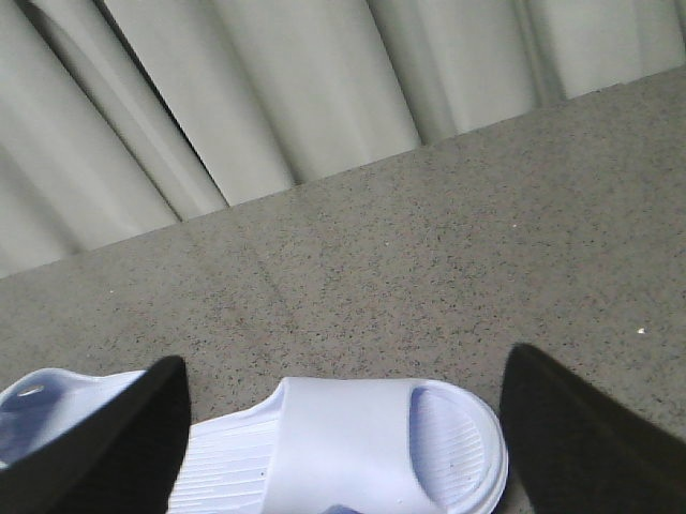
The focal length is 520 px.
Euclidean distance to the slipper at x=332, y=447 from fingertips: 7in.
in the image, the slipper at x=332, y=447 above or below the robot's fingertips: Below.
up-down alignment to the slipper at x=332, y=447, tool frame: Down by 5in.
